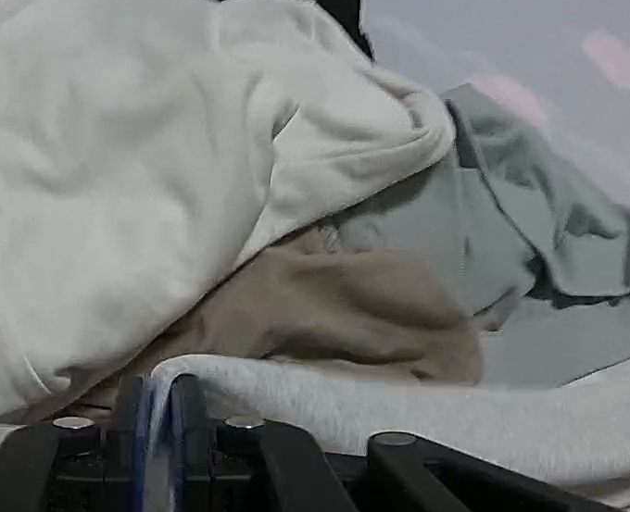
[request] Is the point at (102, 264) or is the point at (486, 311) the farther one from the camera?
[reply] the point at (486, 311)
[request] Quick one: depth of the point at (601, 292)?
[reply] about 33.7 centimeters
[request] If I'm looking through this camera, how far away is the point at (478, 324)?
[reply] about 29.9 centimeters
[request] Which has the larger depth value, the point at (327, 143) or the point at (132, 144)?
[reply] the point at (327, 143)
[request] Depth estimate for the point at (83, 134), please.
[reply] about 21.7 centimeters
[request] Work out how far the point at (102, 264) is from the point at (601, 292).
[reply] about 25.4 centimeters
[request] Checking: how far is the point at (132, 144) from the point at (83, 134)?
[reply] about 1.7 centimeters
